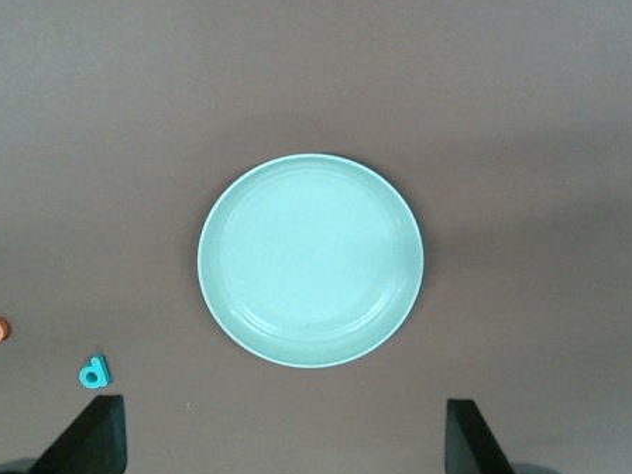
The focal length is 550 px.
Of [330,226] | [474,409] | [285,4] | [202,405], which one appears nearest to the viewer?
[474,409]

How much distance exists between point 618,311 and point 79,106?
532mm

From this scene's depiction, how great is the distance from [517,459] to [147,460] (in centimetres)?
38.1

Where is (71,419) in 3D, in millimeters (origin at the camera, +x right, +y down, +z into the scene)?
(-244, 182, 554)

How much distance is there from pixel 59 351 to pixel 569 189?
50.2 centimetres

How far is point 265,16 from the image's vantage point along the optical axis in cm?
44.5

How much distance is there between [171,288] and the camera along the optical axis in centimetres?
51.4

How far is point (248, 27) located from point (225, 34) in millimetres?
21

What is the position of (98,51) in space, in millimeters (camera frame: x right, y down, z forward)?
(-183, -156, 452)

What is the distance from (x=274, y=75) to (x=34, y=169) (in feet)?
0.75

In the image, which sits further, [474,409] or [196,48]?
[196,48]

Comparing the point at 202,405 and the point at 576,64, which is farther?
the point at 202,405

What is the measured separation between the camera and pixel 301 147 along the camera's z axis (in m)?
0.48

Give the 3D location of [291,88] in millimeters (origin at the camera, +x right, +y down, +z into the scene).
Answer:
(-21, -128, 462)

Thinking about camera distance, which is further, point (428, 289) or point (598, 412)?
point (598, 412)

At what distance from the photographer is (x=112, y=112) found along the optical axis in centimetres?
46.7

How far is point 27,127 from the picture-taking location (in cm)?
47.0

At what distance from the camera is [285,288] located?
50.9cm

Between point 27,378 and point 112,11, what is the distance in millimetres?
356

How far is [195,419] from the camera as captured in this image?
0.56 m

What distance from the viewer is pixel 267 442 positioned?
56.2 centimetres

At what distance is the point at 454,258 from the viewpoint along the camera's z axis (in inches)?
19.97

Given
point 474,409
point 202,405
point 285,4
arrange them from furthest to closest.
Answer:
1. point 202,405
2. point 285,4
3. point 474,409
